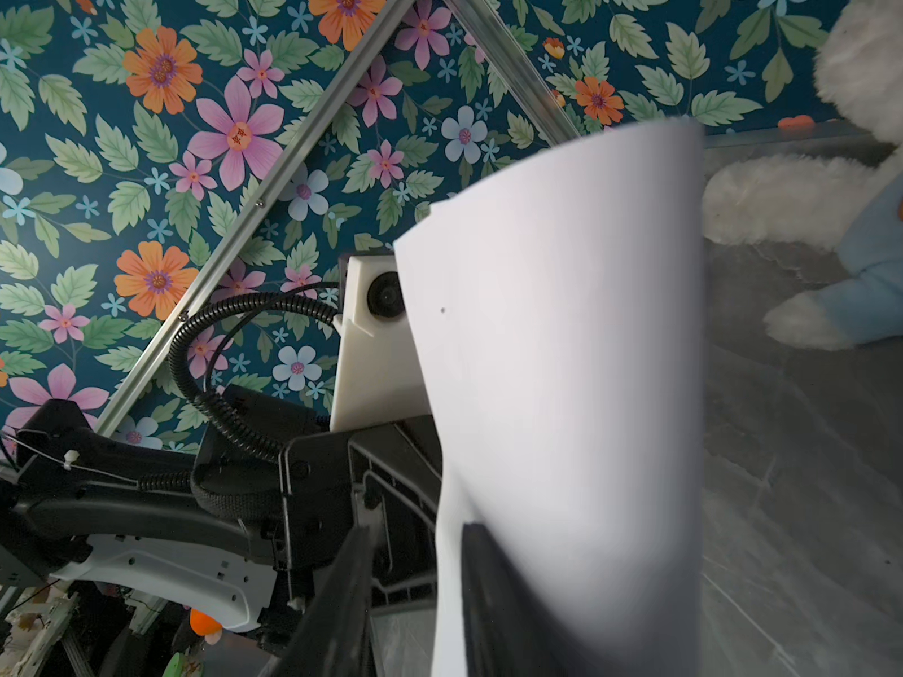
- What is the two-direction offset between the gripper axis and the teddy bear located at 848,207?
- It's 32.0 cm to the right and 3.9 cm up.
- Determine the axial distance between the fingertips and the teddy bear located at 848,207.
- Around 22.2 cm to go.
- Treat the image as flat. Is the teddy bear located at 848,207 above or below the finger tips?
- In the image, the teddy bear located at 848,207 is above the finger tips.
